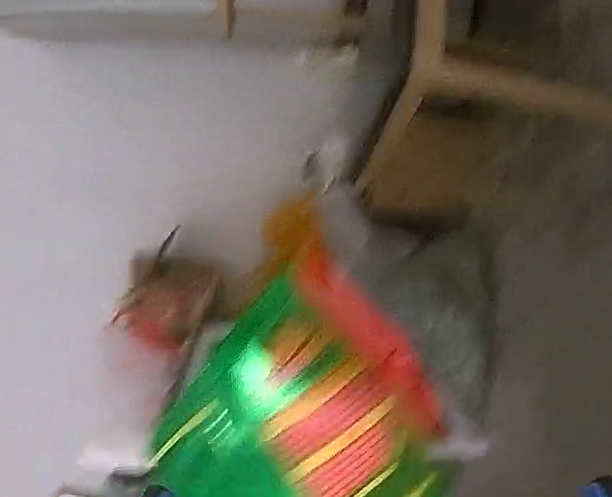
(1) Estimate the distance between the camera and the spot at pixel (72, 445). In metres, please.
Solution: about 2.56 m
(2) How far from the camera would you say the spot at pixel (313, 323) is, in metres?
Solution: about 0.25 m
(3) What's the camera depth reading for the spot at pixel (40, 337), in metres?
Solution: about 2.44 m
